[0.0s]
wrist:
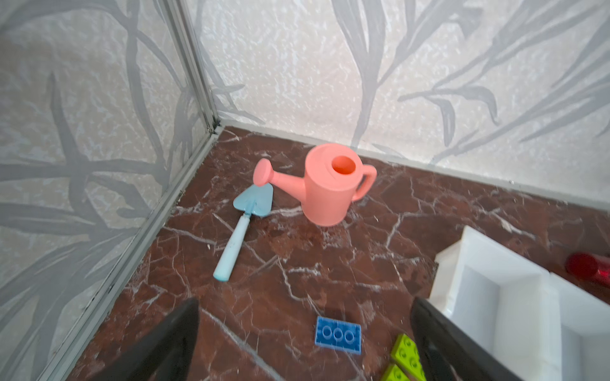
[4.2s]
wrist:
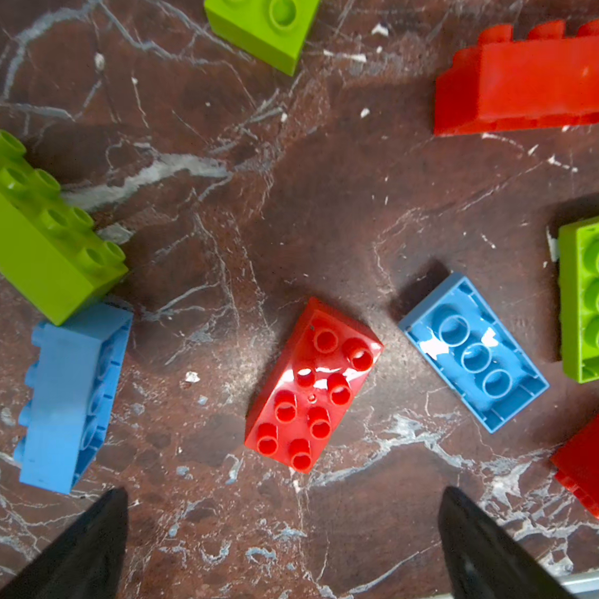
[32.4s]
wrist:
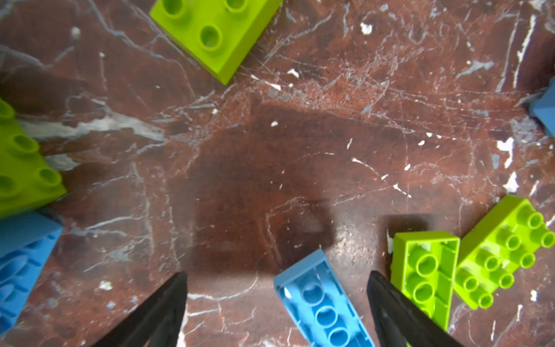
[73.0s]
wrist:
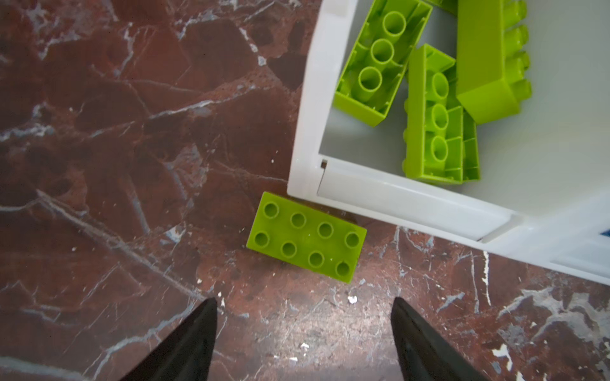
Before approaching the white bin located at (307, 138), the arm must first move 0.2 cm to the right and 6.7 cm up.
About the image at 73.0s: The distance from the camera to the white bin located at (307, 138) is 8.3 cm.
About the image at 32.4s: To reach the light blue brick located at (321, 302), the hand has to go right.
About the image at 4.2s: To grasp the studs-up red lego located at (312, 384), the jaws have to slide right.
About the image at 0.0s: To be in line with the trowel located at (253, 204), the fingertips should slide 9.1 cm to the left.
